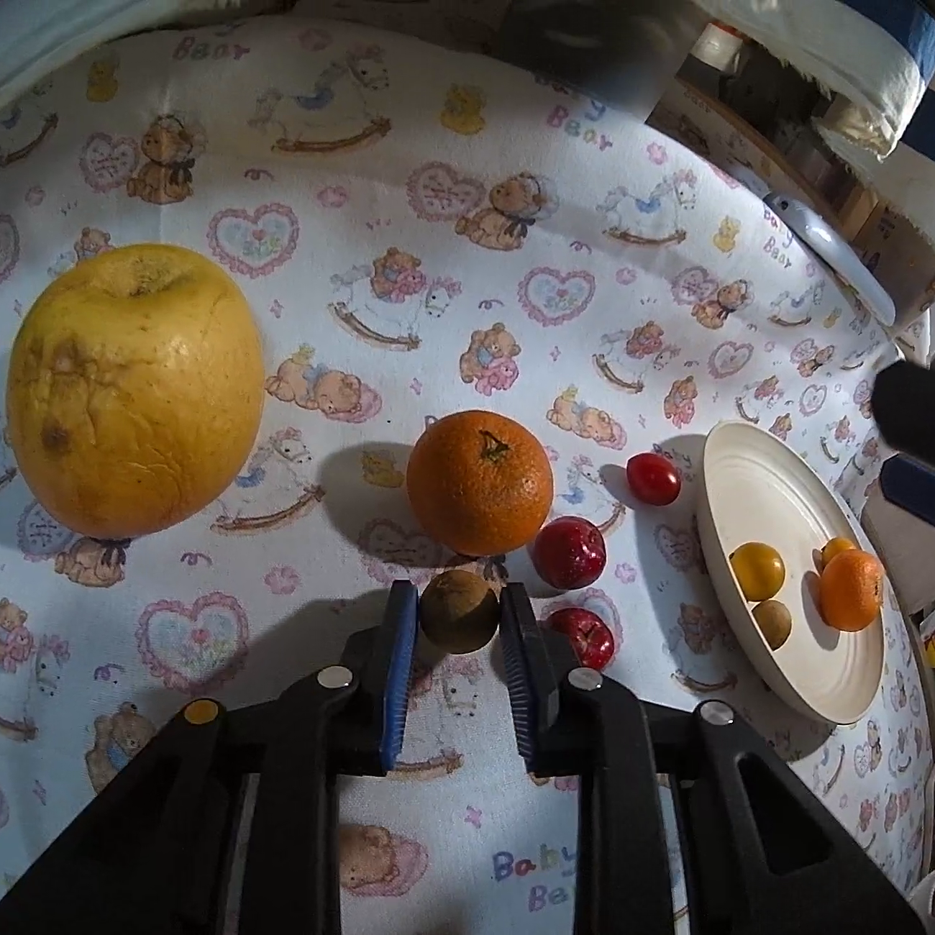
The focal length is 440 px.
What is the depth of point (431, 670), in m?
0.13
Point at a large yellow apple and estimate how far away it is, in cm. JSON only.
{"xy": [137, 358], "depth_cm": 7.8}
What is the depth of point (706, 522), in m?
0.17
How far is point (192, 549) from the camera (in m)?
0.12
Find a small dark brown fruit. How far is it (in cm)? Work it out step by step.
Location: (457, 605)
Edges: (459, 569), (459, 653)
Span in the image = 653 - 569 = 84 px
True span ≈ 2.4 cm
Depth = focal length × true span / span in the image = 440 × 2.4 / 84 = 12.6 cm
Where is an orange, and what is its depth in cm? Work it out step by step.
Location: (481, 488)
Edges: (412, 450), (546, 517)
Span in the image = √((546 - 412)² + (517 - 450)²) = 150 px
True span ≈ 4.9 cm
Depth = focal length × true span / span in the image = 440 × 4.9 / 150 = 14.4 cm
